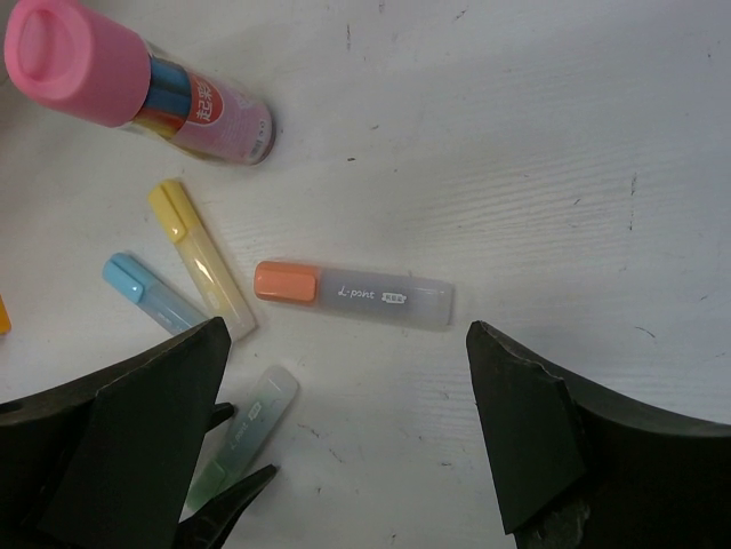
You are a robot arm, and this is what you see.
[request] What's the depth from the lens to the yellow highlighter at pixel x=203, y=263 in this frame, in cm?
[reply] 28.4 centimeters.
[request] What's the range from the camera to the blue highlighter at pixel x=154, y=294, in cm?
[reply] 30.1 centimeters.
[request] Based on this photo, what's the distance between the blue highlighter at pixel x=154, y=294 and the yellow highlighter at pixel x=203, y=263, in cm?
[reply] 4.8 centimeters.
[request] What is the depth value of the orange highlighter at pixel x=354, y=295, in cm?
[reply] 23.9 centimeters.
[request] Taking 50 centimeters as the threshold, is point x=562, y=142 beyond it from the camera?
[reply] No.
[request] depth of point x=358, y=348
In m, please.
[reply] 0.255 meters.
